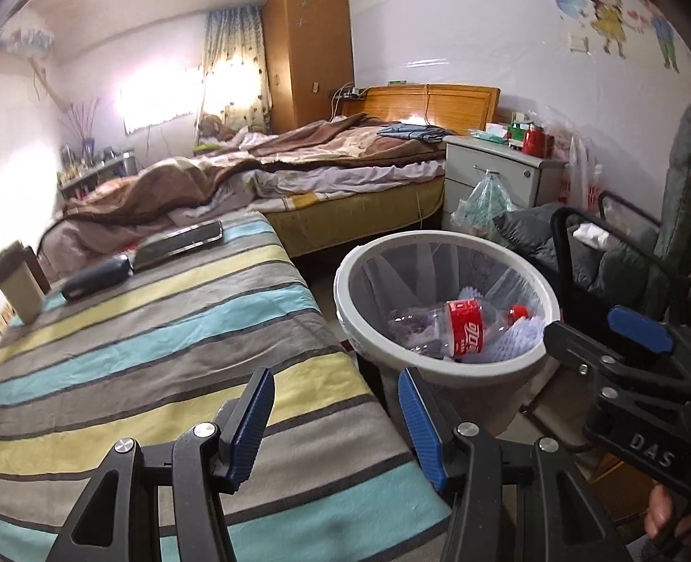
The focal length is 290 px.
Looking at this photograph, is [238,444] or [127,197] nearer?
[238,444]

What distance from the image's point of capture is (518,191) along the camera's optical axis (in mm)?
748

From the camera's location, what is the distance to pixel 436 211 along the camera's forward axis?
1086 millimetres

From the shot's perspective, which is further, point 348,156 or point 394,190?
point 348,156

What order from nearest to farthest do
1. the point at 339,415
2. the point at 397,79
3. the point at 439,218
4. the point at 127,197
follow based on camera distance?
the point at 339,415
the point at 127,197
the point at 439,218
the point at 397,79

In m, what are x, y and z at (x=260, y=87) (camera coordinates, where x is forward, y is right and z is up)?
(2.271, -0.807, 1.910)

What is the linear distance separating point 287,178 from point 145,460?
3.176ft

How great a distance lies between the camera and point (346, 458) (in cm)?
14.7

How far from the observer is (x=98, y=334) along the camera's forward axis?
242 mm

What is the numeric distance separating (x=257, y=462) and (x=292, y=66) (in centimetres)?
243.3

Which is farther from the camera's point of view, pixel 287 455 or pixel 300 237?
pixel 300 237

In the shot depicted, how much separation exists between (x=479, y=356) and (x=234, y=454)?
26.2cm

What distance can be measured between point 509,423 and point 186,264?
453 mm

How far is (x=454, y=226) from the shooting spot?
103.8cm

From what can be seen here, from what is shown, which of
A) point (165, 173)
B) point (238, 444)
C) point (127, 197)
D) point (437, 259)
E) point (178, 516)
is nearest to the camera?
point (178, 516)

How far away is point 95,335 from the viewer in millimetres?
240

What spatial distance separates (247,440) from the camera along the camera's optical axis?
0.076 metres

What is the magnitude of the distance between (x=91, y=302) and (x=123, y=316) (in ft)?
0.351

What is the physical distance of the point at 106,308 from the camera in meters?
0.282

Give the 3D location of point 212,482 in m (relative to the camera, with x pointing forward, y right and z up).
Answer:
(0.057, -0.035, -0.053)

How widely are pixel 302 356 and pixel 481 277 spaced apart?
0.908 feet

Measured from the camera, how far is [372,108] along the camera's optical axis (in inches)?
70.56

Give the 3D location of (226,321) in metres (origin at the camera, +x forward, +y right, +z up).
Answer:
(0.248, -0.110, -0.037)
